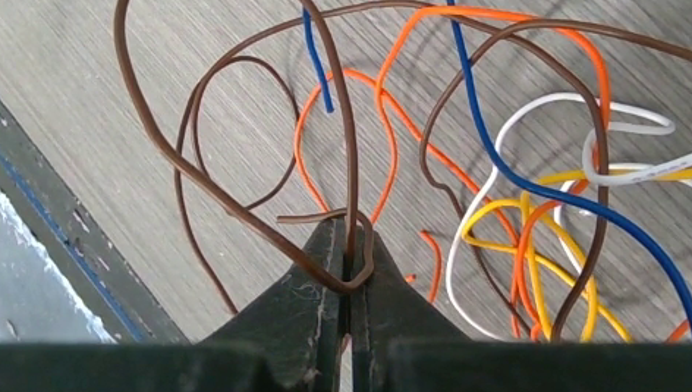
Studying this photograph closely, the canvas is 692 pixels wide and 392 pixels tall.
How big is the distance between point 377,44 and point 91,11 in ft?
0.587

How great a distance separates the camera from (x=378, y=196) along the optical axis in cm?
23.8

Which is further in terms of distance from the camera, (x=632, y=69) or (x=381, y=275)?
(x=632, y=69)

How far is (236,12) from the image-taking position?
244 mm

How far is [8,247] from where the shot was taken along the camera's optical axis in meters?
0.585

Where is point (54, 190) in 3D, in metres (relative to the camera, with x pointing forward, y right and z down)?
(0.455, -0.207, -0.005)

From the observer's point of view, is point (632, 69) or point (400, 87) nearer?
point (632, 69)

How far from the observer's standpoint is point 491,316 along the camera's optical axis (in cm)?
22.8

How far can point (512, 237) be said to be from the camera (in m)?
0.202

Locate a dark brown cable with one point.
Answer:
(208, 78)

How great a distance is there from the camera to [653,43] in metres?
0.147

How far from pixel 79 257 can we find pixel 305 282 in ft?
1.371

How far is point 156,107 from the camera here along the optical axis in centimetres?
31.4

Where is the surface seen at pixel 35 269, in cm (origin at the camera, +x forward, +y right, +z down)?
(55.4, -26.7, 6.3)

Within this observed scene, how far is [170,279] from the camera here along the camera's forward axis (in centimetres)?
39.4

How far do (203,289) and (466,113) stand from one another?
226mm

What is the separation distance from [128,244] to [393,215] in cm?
23.6

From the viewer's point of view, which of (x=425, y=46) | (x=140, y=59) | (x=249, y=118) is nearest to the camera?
(x=425, y=46)
